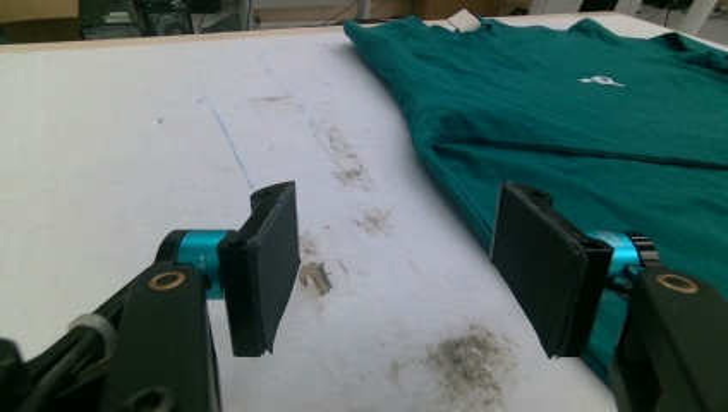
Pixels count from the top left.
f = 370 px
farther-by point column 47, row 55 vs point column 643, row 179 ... 6.1 cm
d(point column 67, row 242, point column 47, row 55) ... 21.9 cm
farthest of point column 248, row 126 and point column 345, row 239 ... point column 248, row 126
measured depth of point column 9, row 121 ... 21.3 cm
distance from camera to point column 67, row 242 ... 15.3 cm
